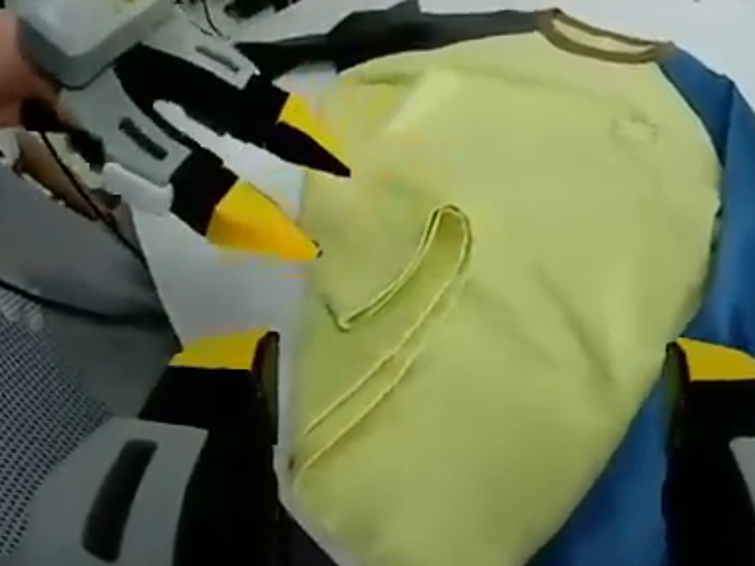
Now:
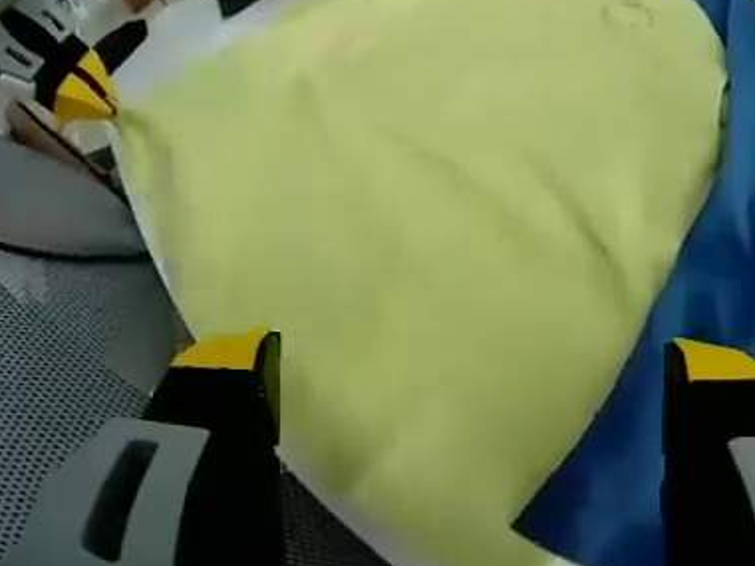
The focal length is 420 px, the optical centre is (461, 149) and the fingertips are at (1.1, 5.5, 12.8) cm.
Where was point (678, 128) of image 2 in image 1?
[671, 248]
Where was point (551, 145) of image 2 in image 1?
[556, 262]
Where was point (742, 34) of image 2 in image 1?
[738, 150]
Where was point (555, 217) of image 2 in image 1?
[556, 328]
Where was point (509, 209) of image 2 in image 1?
[515, 319]
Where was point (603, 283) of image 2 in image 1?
[594, 391]
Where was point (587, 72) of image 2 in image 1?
[593, 190]
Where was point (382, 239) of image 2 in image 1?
[395, 336]
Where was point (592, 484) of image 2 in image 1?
[580, 554]
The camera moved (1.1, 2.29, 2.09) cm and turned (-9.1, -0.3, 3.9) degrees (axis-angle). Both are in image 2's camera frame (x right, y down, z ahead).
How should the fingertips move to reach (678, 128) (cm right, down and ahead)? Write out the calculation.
Match in image 1: (671, 248)
Lens distortion: too large to triangulate
Depth by eye ~ 18.4 cm
Right of the camera ~ 10.5 cm
Down from the camera ~ -1.1 cm
From the fingertips = (right, down, depth) - fingertips = (10.5, -1.1, 18.4) - (1.1, 5.5, 12.8) = (9.4, -6.6, 5.6) cm
Is that point where the fingertips would close? no
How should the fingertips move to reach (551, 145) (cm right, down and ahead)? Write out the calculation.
Match in image 1: (556, 262)
Lens distortion: too large to triangulate
Depth by eye ~ 19.4 cm
Right of the camera = (x - centre x) * depth / focal length = (551 - 461) * 19.4 / 420 = 4.2 cm
Down from the camera = (y - centre y) * depth / focal length = (145 - 149) * 19.4 / 420 = -0.2 cm
From the fingertips = (right, down, depth) - fingertips = (4.2, -0.2, 19.4) - (1.1, 5.5, 12.8) = (3.1, -5.7, 6.6) cm
Is that point where the fingertips would close? no
